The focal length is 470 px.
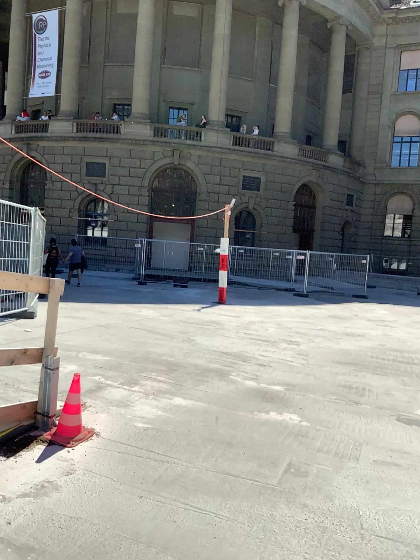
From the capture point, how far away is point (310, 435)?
3641 mm

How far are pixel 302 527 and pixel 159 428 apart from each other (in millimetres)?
1440

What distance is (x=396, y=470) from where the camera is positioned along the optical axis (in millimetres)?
3215

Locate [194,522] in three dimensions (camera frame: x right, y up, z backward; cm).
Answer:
(-9, -131, -252)

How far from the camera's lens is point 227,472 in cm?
304

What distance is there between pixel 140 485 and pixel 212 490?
1.44 ft

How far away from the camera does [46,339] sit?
3.55m

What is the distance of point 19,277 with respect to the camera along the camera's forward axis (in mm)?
3348

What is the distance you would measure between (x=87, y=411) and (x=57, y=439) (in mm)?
563

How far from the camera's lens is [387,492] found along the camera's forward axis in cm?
292

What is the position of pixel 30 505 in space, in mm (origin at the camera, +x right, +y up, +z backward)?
(-998, -1256, -2594)

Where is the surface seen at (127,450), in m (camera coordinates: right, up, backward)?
(-0.59, -1.20, -3.28)

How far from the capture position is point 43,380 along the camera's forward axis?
140 inches

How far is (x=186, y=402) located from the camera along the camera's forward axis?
4.16 meters

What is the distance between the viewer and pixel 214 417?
3883mm
